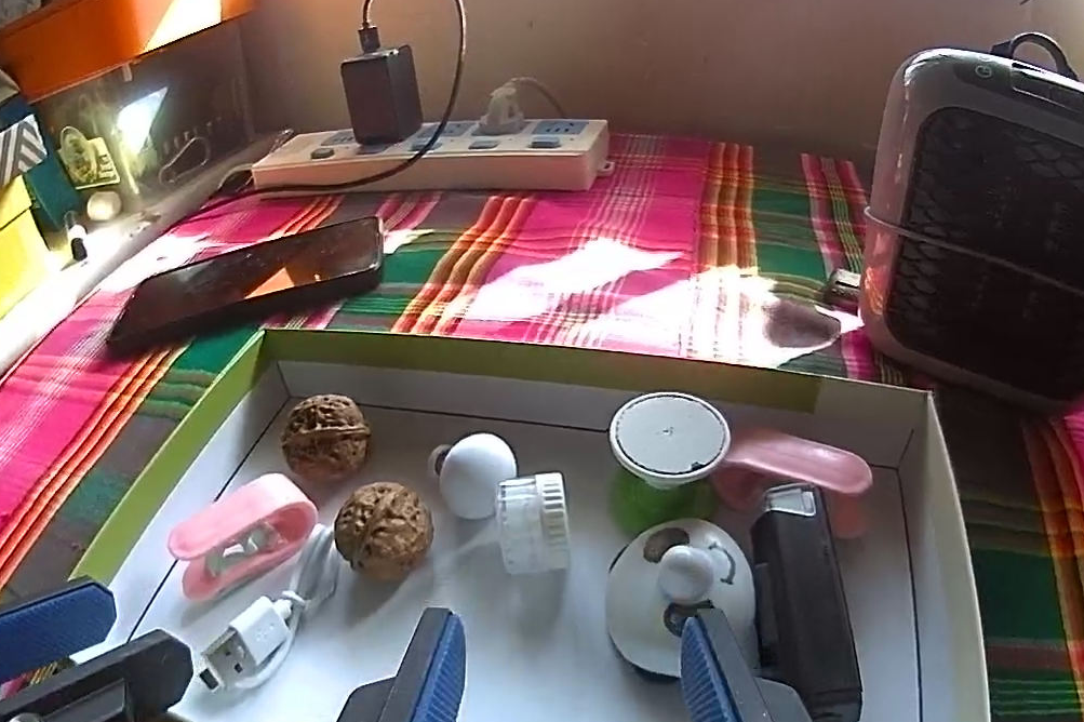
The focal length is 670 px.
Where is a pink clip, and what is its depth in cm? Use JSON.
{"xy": [245, 547], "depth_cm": 18.3}
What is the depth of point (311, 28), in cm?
49.5
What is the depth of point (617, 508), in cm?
20.5
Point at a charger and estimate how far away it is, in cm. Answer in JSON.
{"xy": [383, 97], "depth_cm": 38.7}
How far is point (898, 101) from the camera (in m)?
0.194
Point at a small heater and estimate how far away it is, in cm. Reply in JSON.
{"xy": [1011, 223], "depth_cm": 18.4}
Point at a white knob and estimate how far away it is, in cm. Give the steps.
Pixel: (478, 471)
Edges: (464, 437), (491, 518)
Size in the image = √((491 - 464)² + (518 - 437)²) = 85 px
Real size ≈ 2.5 cm
Distance = focal length · real size / size in the image = 670 · 2.5 / 85 = 19.7 cm
